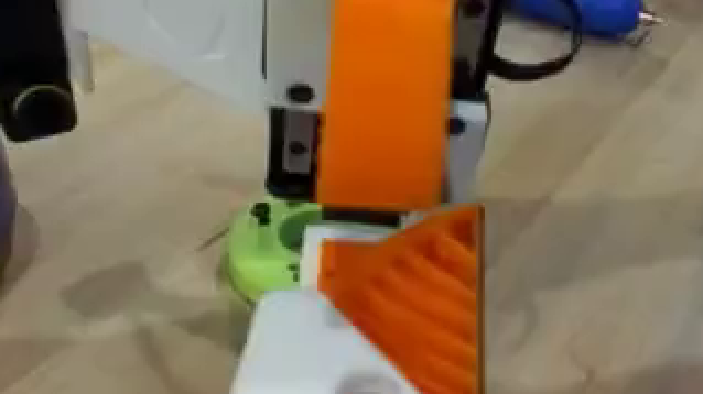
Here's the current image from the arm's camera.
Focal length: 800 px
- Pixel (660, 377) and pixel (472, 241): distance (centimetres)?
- 24.4 cm
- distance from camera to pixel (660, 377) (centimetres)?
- 36.2 cm
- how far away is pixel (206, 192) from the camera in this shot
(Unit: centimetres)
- 48.6 cm
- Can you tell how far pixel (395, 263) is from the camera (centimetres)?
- 16.7 cm
